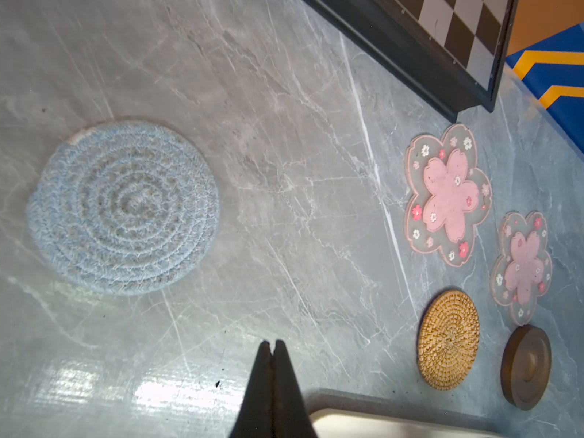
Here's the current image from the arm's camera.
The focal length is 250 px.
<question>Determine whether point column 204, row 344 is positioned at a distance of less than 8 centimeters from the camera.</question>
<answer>No.</answer>
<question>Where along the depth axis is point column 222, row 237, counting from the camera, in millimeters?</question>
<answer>About 183 millimeters.</answer>
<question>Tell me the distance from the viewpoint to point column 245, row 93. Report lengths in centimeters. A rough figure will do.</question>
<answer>About 19 centimeters.</answer>
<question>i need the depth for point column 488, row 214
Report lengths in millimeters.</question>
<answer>About 340 millimeters.</answer>
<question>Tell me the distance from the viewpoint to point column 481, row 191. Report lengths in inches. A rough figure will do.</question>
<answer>About 13 inches.</answer>
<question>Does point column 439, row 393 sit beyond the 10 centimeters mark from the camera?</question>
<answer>Yes.</answer>
